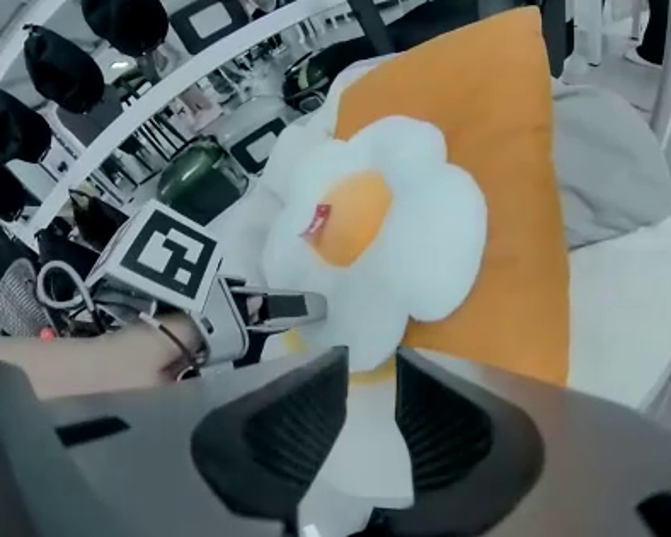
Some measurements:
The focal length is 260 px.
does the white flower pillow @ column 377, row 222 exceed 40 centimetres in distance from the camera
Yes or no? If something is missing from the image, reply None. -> no
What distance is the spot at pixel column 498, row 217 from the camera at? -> 21.4 centimetres
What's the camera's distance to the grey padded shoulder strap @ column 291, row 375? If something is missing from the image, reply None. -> None
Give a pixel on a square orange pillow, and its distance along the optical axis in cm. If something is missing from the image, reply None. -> column 504, row 181, 20.8 centimetres
